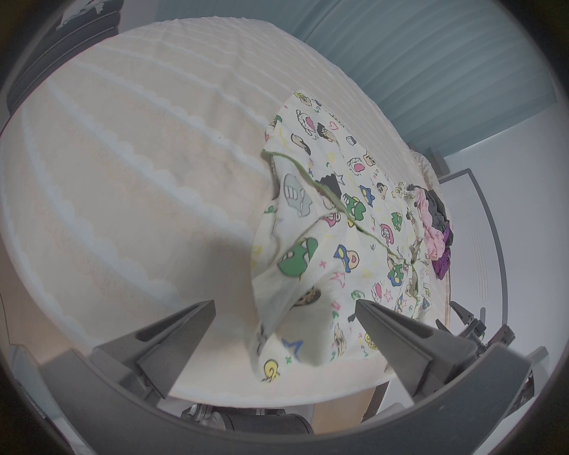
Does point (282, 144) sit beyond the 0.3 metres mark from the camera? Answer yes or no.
No.

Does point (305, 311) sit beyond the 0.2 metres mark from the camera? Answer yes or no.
No.

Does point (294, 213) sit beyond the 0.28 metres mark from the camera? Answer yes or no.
No.

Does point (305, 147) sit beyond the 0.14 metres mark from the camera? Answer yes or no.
Yes.

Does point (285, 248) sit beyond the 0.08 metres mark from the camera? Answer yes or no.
Yes.

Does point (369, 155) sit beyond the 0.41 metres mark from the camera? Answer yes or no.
No.

